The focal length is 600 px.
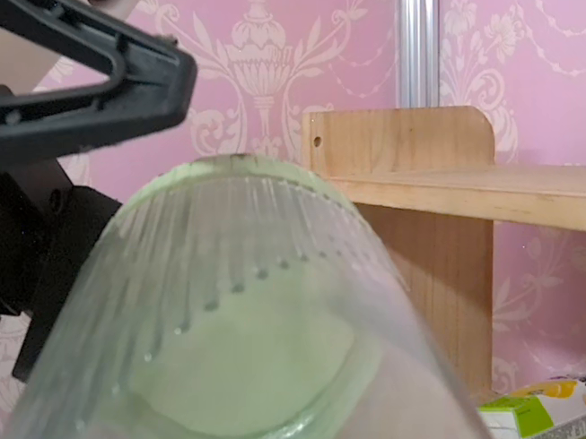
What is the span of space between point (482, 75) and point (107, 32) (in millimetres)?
637

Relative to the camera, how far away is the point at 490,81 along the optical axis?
691 millimetres

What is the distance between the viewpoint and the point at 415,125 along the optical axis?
557mm

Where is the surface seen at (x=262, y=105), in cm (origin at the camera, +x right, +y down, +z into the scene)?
(-3.6, -11.6, 67.7)

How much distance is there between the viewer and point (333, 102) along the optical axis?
0.723 meters

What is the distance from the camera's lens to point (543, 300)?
0.649 m

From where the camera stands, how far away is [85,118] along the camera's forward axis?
10.9 centimetres

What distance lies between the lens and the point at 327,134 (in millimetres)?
517

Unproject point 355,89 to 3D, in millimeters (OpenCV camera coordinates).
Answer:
(71, -142, 737)

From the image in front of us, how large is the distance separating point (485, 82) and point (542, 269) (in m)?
0.200

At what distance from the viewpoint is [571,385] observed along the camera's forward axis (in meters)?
0.502

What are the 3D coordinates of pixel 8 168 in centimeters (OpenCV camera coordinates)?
(-5.4, -0.9, 11.0)

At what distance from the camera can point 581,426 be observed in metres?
0.482

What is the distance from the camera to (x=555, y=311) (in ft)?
2.096
